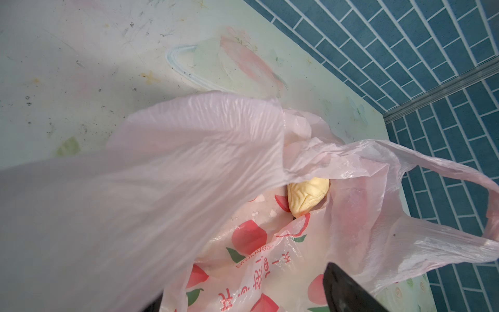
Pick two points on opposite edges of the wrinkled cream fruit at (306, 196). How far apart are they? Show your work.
Physical span ≈ 5.7 cm
Opposite edges: (288, 202), (327, 191)
Apparent span = sqrt((327 - 288)^2 + (202 - 191)^2) = 41 px
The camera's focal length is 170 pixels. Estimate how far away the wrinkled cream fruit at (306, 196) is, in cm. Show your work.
Depth = focal length * physical span / apparent span = 170 * 5.7 / 41 = 23.6 cm
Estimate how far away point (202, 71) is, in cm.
30.0
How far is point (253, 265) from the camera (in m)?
0.19
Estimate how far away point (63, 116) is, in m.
0.19
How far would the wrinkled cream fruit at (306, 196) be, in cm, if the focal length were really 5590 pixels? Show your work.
Depth = focal length * physical span / apparent span = 5590 * 5.7 / 41 = 777.1 cm
